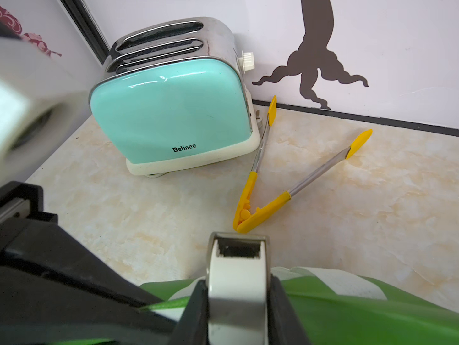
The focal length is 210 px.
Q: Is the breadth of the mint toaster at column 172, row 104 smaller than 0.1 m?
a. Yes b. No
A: b
